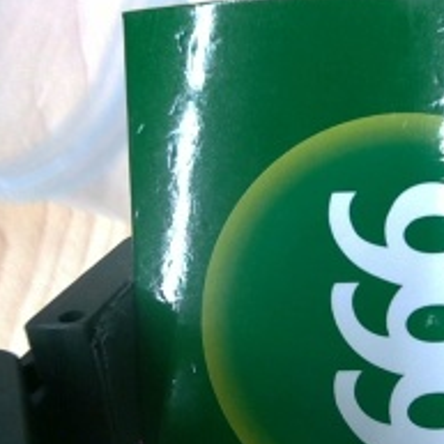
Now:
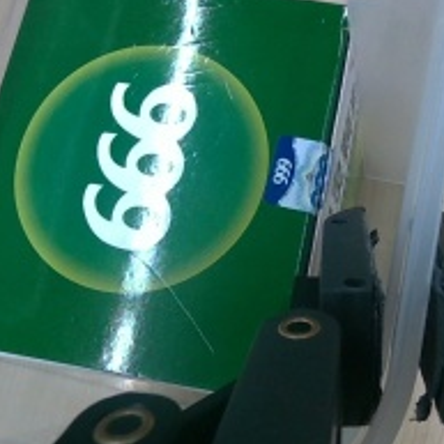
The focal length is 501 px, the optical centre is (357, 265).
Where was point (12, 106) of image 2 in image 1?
moved
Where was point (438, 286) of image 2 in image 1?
on the gripper
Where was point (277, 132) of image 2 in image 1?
moved
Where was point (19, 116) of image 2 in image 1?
moved
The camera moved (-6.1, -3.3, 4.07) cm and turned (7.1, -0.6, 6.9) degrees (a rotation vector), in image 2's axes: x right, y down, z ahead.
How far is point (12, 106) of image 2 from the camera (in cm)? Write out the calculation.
Same point in image 1: it moved, so can't triangulate
Depth ≈ 10.6 cm
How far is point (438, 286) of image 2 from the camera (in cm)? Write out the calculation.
Same point in image 1: it moves with the camera, so can't triangulate
Depth ≈ 8.7 cm
